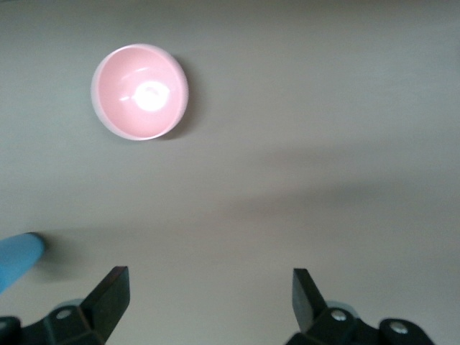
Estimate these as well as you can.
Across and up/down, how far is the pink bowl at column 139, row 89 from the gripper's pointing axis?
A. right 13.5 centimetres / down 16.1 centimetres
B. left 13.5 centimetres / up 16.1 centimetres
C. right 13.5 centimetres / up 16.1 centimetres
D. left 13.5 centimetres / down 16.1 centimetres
B

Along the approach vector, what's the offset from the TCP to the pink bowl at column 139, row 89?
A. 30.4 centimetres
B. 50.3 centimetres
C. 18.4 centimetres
A

